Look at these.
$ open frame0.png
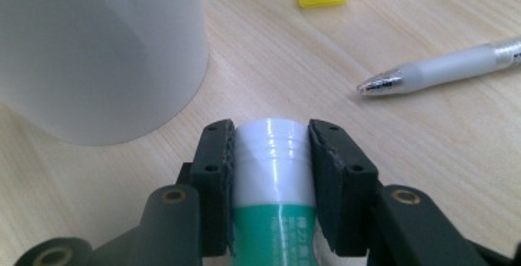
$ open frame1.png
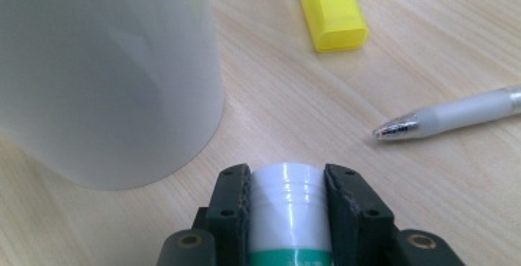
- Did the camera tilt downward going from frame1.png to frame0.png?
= yes
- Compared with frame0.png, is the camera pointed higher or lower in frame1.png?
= higher
